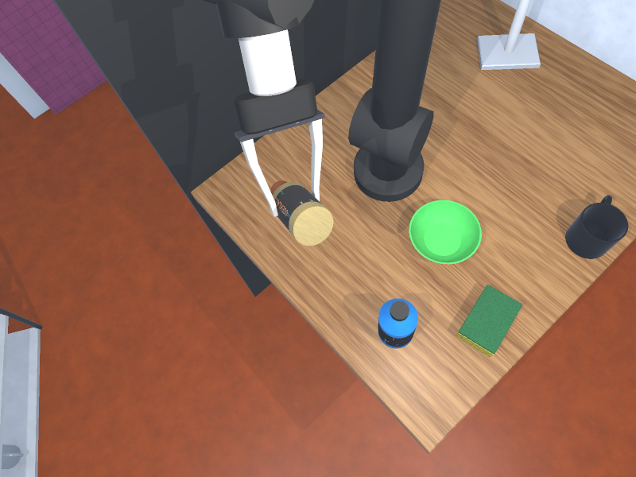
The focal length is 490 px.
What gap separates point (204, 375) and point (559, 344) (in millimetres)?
1139

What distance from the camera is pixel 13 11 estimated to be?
176.3 cm

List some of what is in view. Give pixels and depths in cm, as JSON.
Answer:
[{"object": "bottle", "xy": [397, 323], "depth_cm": 79.4}, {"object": "bowl", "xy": [445, 232], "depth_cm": 97.2}, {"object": "sponge", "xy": [489, 320], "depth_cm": 86.0}]

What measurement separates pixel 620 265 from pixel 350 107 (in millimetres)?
1133

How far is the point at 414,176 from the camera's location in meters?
0.996

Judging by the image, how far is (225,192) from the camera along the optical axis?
1.063m

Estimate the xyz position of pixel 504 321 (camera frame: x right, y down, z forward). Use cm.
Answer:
(32.3, 14.4, 85.7)

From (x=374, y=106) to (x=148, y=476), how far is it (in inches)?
51.72

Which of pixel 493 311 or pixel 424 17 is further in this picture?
pixel 493 311

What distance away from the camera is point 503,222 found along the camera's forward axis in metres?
0.973

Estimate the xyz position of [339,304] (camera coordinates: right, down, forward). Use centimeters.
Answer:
(4.1, 12.4, 93.6)

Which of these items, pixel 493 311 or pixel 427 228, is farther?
pixel 427 228

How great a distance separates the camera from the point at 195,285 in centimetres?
175.6

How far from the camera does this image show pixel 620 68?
43.01 inches

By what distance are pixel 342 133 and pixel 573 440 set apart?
3.699ft

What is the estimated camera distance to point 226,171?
42.74 inches

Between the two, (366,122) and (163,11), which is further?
(366,122)

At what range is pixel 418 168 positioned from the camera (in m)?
1.002
